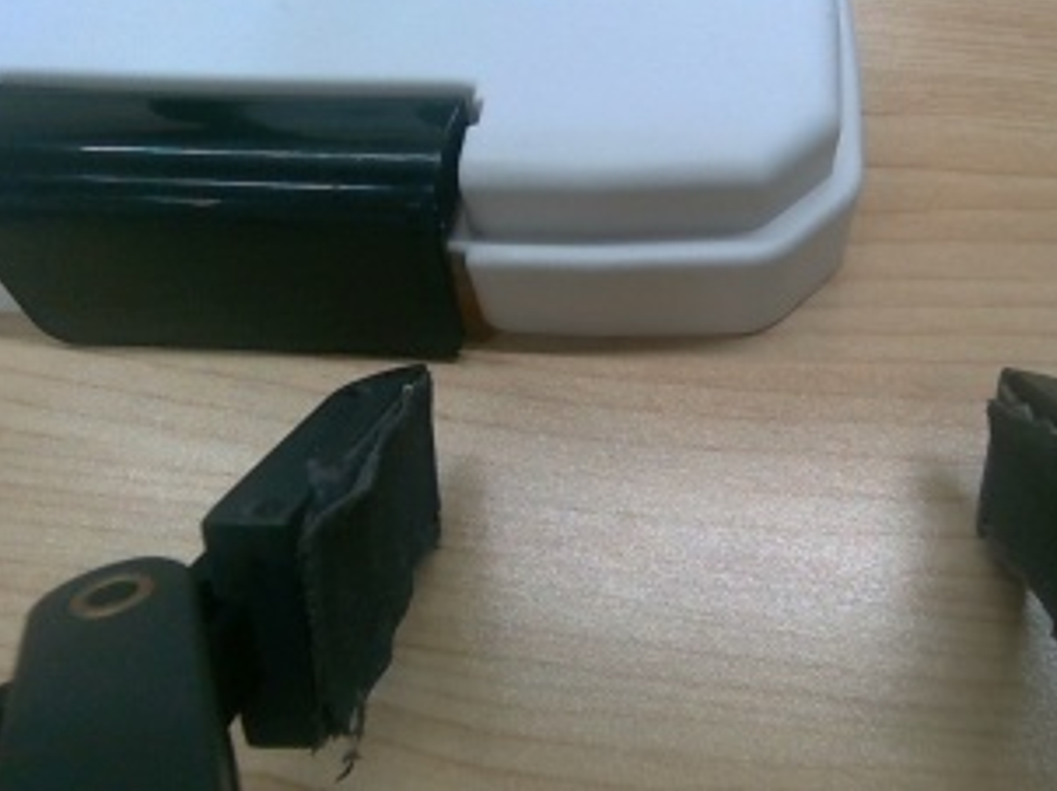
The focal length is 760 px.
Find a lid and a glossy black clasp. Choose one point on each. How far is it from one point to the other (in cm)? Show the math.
Lid: at (600, 57), depth ≈ 11.0 cm
Glossy black clasp: at (208, 215), depth ≈ 10.2 cm
Offset in the image plane ≈ 5.8 cm
Depth offset = 11.0 - 10.2 = 0.8 cm
Distance = √(offset in the image plane² + depth offset²) = √(5.8² + 0.8²) = 5.9 cm
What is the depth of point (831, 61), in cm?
11.2
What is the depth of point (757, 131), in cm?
10.4
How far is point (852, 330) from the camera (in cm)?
12.4
